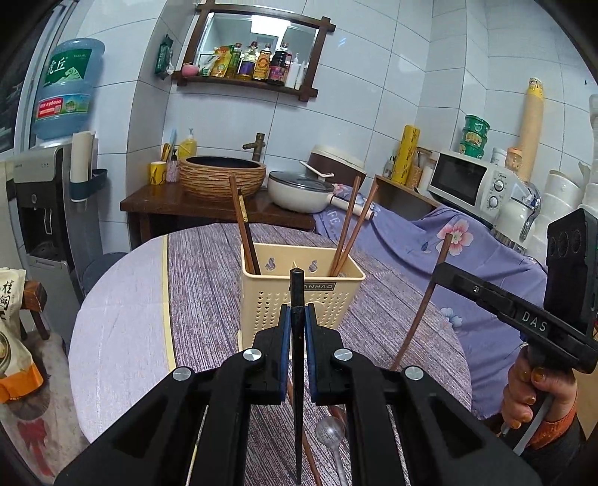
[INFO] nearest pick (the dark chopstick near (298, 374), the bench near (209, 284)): The dark chopstick
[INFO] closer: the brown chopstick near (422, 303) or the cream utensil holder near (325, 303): The brown chopstick
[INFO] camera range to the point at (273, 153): 1.171 metres
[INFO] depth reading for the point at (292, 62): 0.865 metres
